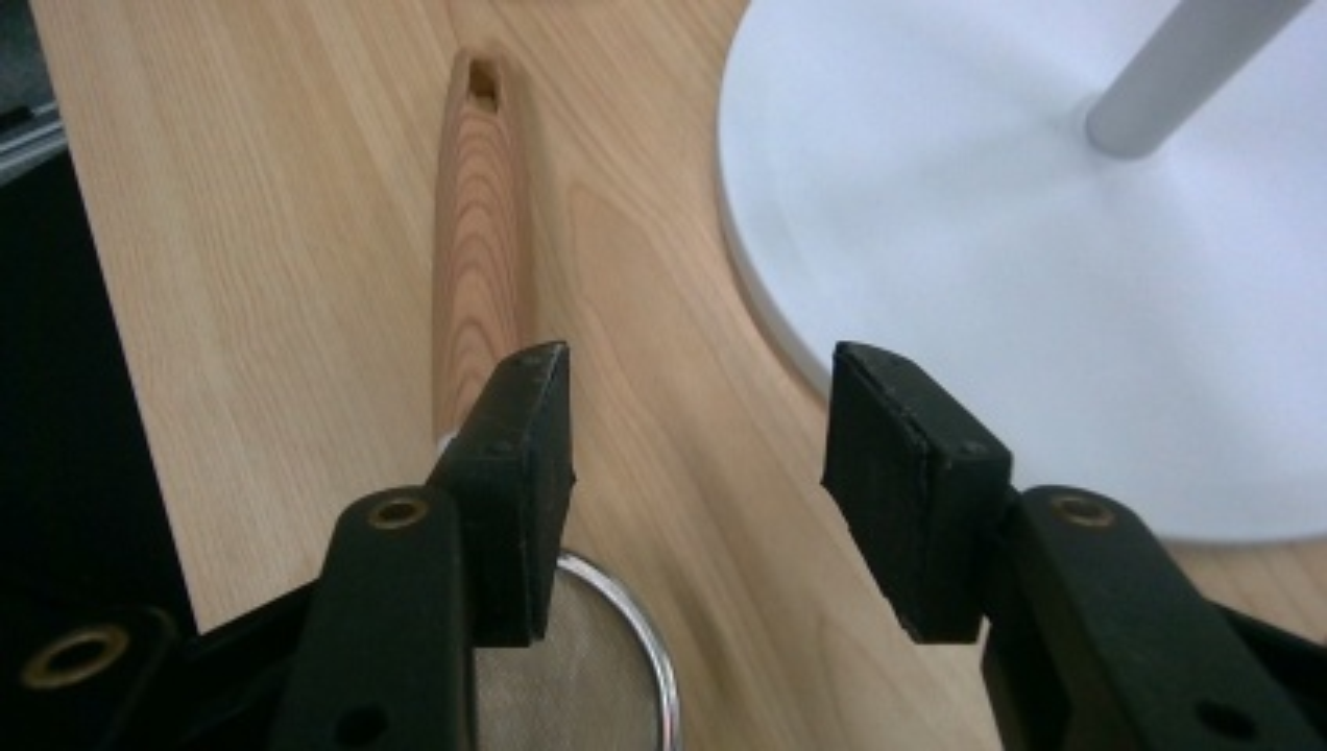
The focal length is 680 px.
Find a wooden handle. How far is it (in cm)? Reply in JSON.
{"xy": [480, 242], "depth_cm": 15.6}
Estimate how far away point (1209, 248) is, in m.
0.16
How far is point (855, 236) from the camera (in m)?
0.17
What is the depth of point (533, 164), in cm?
19.1
